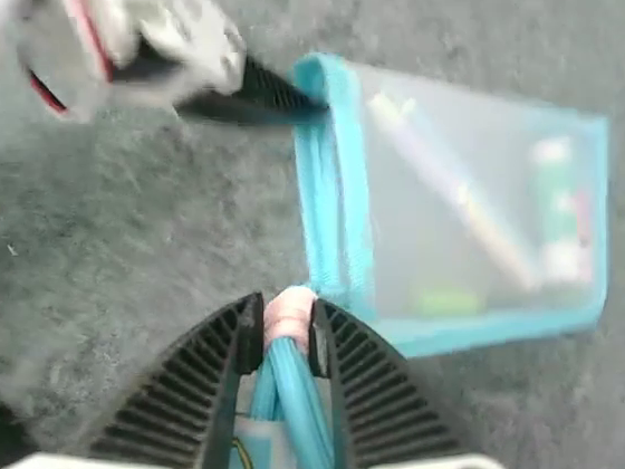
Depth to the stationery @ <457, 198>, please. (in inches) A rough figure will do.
10 inches

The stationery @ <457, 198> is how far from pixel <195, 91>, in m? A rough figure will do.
0.15 meters

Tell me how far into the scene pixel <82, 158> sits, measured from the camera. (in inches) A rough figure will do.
11 inches

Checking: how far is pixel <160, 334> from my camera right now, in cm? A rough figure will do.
28 centimeters

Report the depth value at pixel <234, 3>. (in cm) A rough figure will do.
30 centimeters

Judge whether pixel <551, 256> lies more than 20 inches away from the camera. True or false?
false

